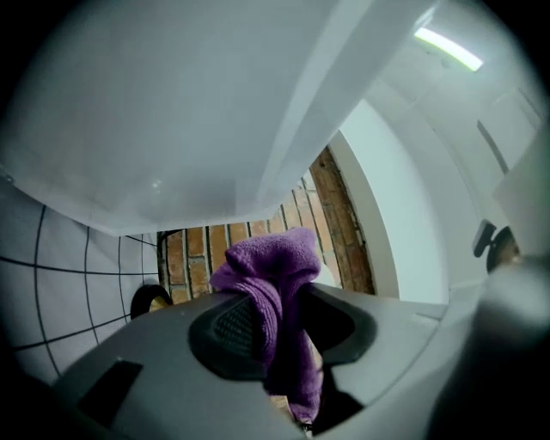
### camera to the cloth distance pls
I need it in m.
0.089

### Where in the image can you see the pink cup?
Not in frame.

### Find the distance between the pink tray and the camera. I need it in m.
Not found.

